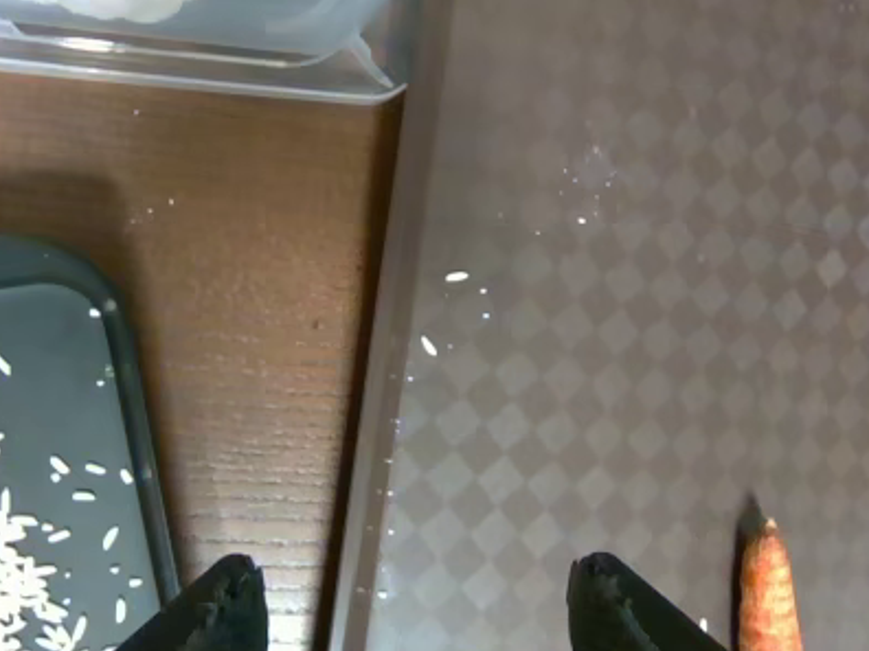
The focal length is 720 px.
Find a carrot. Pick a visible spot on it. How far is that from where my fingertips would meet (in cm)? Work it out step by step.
Where the fingertips would meet: pixel (403, 591), depth ≈ 9.5 cm
Carrot: pixel (769, 625), depth ≈ 24.4 cm
Ahead = object depth − fingertip depth = 24.4 − 9.5 = 14.9 cm
Right of the fingertips ≈ 12.5 cm
Down from the fingertips ≈ 6.5 cm
Distance = √(ahead² + right² + down²) = √(14.9² + 12.5² + 6.5²) = 20.5 cm
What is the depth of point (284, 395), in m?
0.213
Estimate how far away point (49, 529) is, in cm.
19.3
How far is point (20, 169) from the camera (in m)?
0.191
